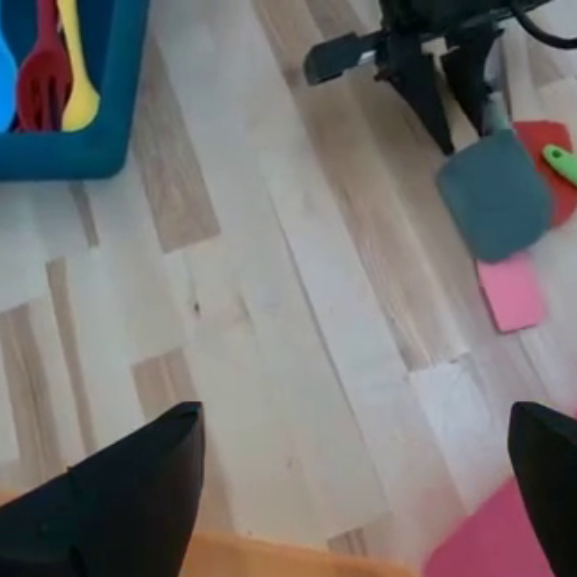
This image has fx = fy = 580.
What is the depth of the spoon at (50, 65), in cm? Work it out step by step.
Actual size ~ 3.6 cm
Edge pixels: (22, 65), (70, 65)
Size in pixels = 70 - 22 = 48 px
Distance from the camera = focal length * actual size / size in pixels = 580 * 3.6 / 48 = 43.5 cm
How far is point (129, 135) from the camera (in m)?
0.464
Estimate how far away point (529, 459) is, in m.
0.098
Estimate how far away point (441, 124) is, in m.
0.422
